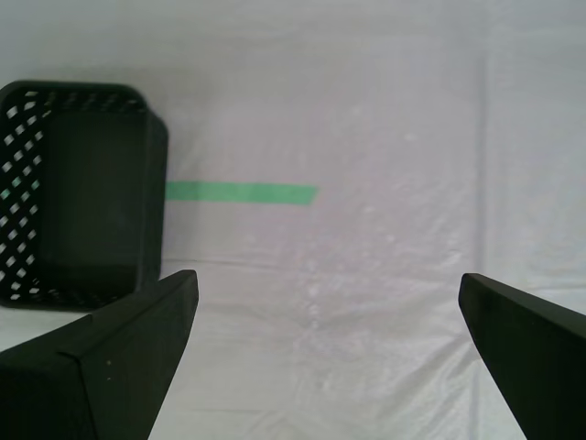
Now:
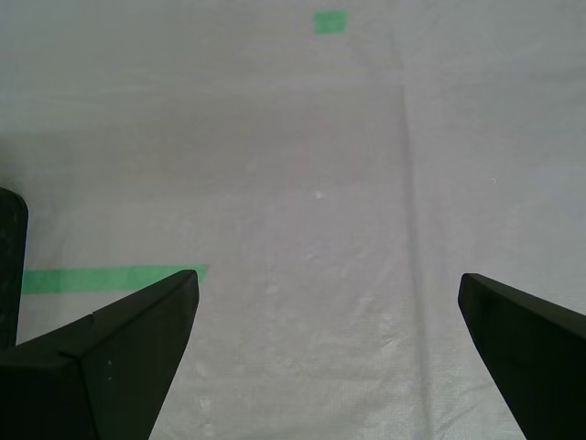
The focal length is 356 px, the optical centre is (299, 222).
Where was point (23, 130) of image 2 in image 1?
[164, 64]
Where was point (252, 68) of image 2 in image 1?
[361, 24]
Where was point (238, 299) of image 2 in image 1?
[341, 214]
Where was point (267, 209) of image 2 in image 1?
[368, 145]
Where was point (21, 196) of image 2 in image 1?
[164, 120]
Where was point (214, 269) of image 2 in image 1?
[323, 190]
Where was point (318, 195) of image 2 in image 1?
[409, 137]
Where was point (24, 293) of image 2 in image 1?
[169, 200]
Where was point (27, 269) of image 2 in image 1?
[170, 181]
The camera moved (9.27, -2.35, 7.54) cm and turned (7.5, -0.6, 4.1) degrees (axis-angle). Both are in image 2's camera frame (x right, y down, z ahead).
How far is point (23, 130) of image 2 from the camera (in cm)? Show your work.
In image 1: (164, 64)
Lens distortion: small
Corrected for the turn = (164, 64) rotated by (-7.5, 0.6, -4.1) degrees = (165, 127)
Disparity in x = 165 - 23 = 142 px
Pixels from centre = 165 - 299 = -134 px
Depth = (focal length * move right - pixels from centre * move ahead) / disparity = (356 * 9.27 - (-134) * 7.54) / 142 = (3300.12 - (-1010.36)) / 142 = 4310.48 / 142 = 30.4 cm
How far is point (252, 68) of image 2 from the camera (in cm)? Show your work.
In image 1: (361, 24)
Lens distortion: small
Corrected for the turn = (361, 24) rotated by (-7.5, 0.6, -4.1) degrees = (349, 77)
Disparity in x = 349 - 252 = 97 px
Pixels from centre = 349 - 299 = 50 px
Depth = (focal length * move right - pixels from centre * move ahead) / disparity = (356 * 9.27 - 50 * 7.54) / 97 = (3300.12 - 377) / 97 = 2923.12 / 97 = 30.1 cm
